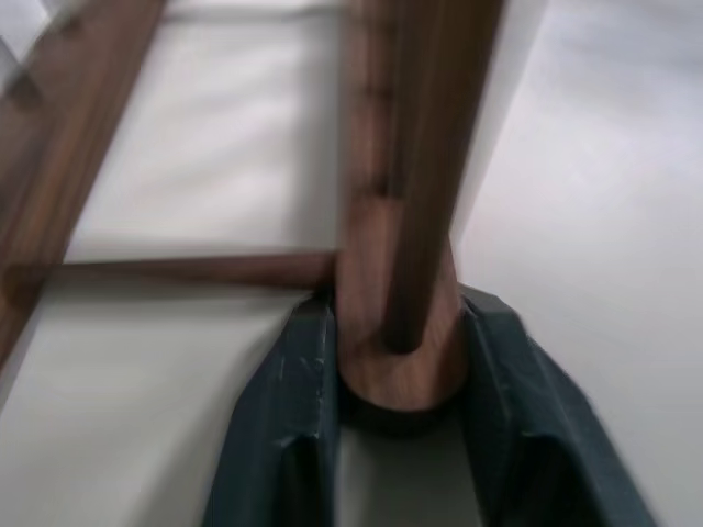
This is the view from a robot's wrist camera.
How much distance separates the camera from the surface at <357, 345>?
~3.0 in
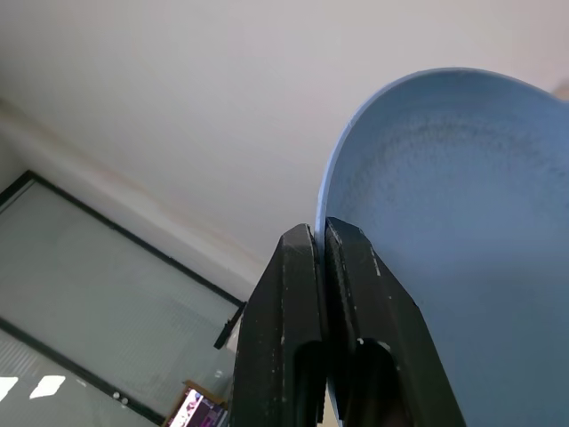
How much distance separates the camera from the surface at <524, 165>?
~6.2 in
